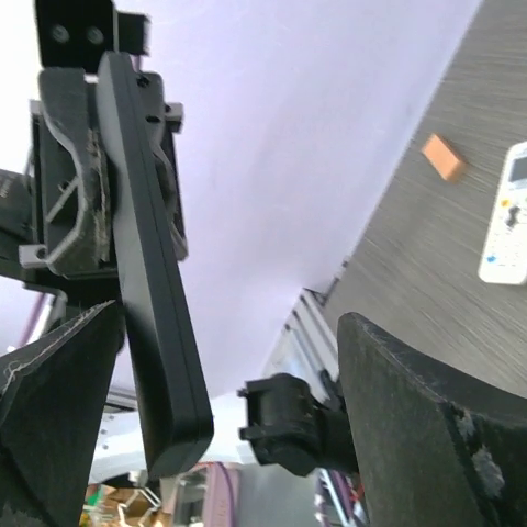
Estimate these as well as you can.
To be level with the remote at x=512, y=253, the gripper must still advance 181 millimeters.
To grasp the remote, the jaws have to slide right.
